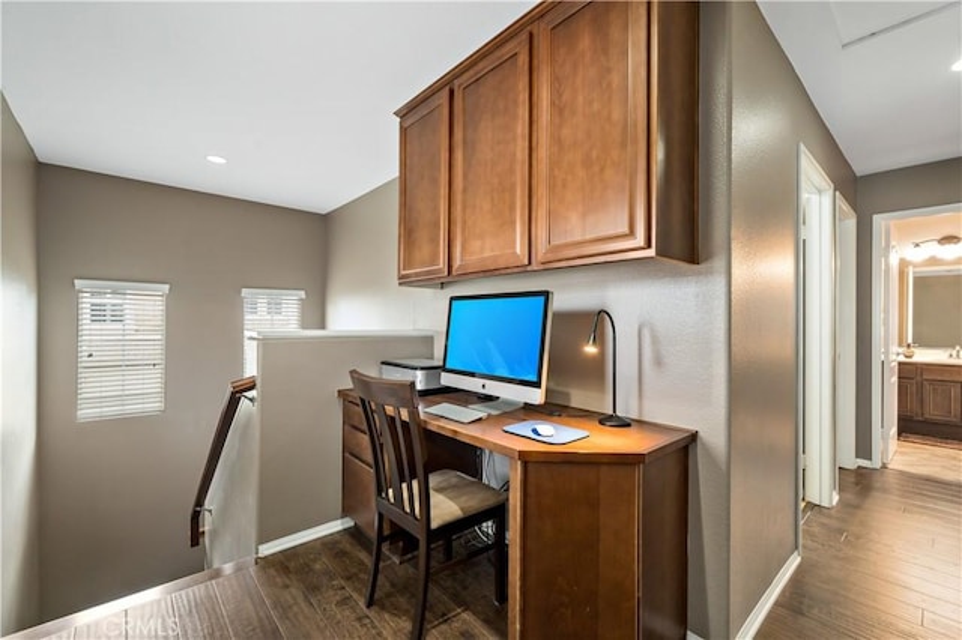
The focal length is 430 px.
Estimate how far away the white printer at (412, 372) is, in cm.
238.3
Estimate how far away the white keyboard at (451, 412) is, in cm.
183.3
